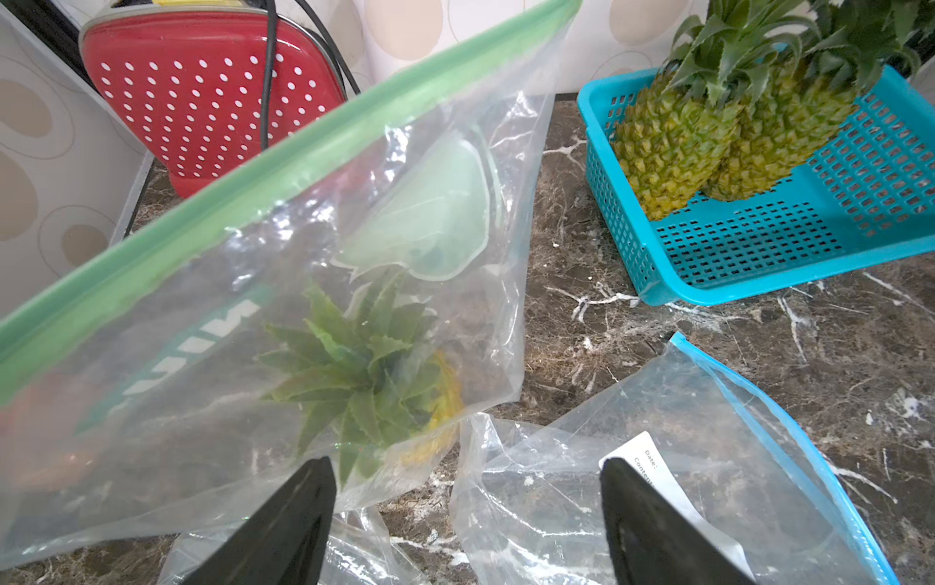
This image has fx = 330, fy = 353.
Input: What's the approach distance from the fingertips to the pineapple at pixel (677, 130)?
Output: 11.0 in
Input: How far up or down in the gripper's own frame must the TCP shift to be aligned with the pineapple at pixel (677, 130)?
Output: Up by 3.0 in
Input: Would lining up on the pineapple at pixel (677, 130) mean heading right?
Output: Yes
